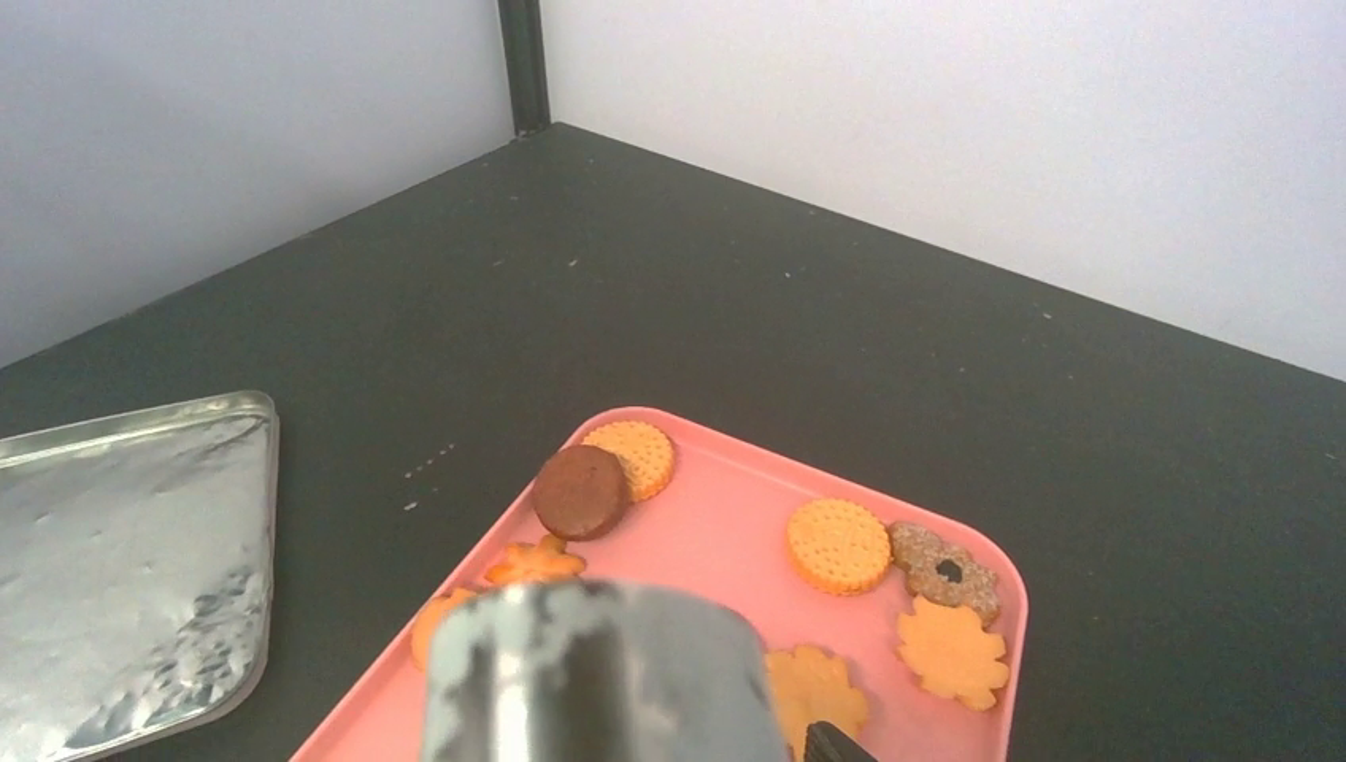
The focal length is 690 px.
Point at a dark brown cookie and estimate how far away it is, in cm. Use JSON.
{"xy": [581, 491], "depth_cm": 30.9}
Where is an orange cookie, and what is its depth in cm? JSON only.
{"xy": [838, 546], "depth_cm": 30.3}
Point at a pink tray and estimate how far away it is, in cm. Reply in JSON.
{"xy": [699, 540], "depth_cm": 31.7}
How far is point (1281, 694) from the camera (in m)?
0.268
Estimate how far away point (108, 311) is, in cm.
49.8
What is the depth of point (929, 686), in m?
0.255
